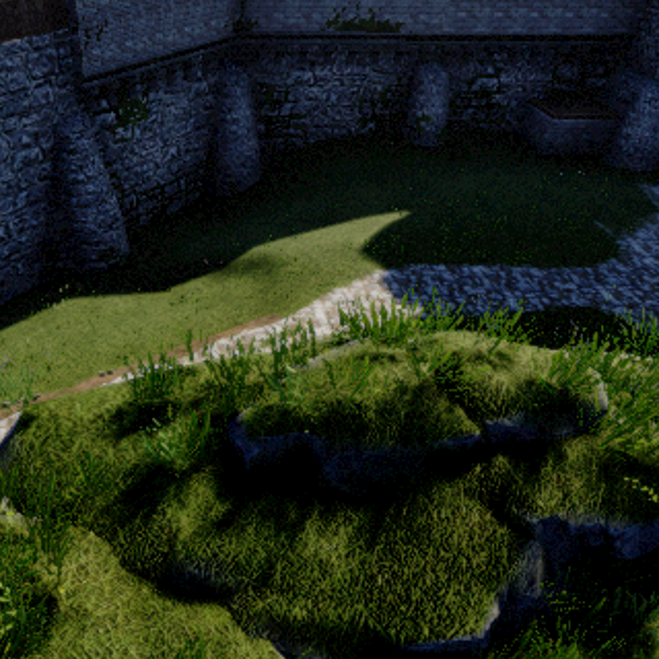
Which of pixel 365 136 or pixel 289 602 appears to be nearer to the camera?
pixel 289 602

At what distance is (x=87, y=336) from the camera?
18.4 m

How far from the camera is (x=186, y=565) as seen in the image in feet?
19.8

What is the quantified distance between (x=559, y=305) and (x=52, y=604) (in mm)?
17097

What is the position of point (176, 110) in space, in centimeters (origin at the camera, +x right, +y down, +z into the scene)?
(-605, -838, 2521)

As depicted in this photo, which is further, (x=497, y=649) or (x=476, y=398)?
(x=476, y=398)

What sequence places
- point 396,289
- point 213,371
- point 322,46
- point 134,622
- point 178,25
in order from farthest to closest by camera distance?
1. point 322,46
2. point 178,25
3. point 396,289
4. point 213,371
5. point 134,622

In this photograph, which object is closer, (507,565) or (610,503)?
(507,565)

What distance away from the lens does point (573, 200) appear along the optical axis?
26218mm

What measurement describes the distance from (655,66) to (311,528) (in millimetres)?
29341

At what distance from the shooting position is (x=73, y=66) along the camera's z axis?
66.2 ft

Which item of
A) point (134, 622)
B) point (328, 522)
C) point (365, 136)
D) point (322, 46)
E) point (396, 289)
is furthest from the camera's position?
point (365, 136)

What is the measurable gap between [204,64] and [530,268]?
14211 millimetres

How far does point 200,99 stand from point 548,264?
14.4m

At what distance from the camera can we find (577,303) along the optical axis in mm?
20001

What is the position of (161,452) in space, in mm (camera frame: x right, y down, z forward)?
(-1795, 1297, 6680)

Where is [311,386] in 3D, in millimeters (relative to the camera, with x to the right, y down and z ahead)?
(-247, 639, 7328)

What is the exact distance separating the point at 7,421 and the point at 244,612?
31.9 feet

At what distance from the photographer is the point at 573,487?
7.18m

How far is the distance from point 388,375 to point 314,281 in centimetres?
1314

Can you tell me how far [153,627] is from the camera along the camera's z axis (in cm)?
565

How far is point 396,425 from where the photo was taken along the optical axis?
277 inches

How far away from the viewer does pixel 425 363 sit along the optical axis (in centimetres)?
725
